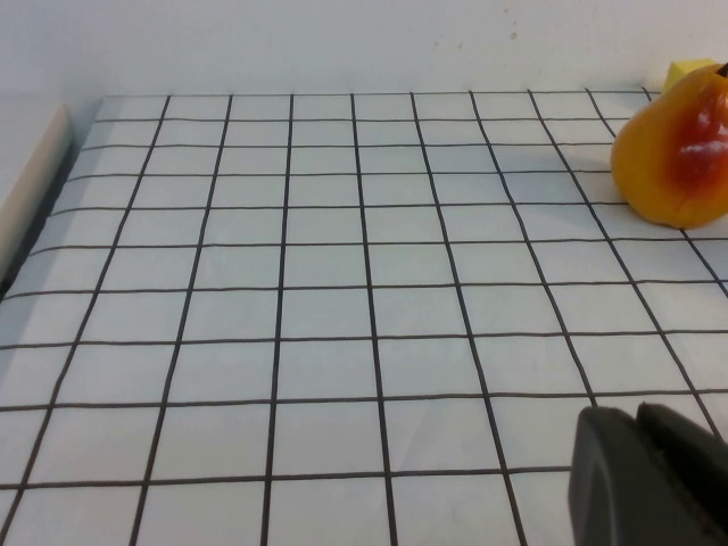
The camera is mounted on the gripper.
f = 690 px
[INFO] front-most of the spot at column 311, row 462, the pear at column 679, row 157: the spot at column 311, row 462
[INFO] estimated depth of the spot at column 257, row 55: 588 mm
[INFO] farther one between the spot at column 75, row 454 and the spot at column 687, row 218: the spot at column 687, row 218
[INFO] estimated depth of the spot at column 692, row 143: 404 mm
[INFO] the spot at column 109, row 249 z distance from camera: 433 mm
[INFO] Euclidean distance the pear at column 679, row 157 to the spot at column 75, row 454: 362 mm
